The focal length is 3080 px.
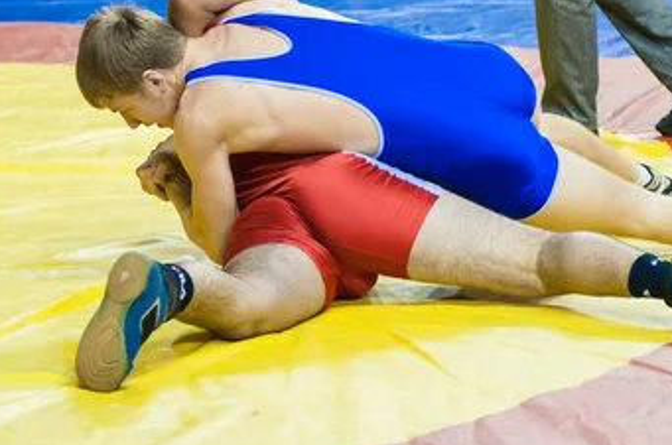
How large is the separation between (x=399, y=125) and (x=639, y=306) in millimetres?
544

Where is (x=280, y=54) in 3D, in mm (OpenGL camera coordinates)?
(-100, 306, -5594)

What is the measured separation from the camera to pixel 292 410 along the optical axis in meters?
4.74

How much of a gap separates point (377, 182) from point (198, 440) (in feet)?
3.49

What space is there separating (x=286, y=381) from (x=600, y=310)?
31.9 inches

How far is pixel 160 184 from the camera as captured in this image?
5890 millimetres

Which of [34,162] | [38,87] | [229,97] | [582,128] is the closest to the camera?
[229,97]

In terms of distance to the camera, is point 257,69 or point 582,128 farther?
point 582,128

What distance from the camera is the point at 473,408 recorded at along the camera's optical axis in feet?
15.4

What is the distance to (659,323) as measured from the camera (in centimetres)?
534

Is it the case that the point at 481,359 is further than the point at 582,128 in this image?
No

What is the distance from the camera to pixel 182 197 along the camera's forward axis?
5878 mm

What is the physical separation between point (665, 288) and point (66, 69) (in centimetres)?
514

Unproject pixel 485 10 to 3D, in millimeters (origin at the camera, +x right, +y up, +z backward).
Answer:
(565, 800, -11618)

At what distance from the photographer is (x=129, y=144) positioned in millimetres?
8245

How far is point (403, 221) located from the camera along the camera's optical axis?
543 centimetres

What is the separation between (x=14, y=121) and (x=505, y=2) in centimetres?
359

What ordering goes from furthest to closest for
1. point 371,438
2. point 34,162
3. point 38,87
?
point 38,87, point 34,162, point 371,438

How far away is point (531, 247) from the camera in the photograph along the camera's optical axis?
5455mm

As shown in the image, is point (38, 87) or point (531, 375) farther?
point (38, 87)

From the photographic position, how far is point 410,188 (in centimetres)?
553

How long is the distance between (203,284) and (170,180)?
0.80m

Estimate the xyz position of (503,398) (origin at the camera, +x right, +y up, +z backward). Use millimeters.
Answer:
(259, -273, -4767)
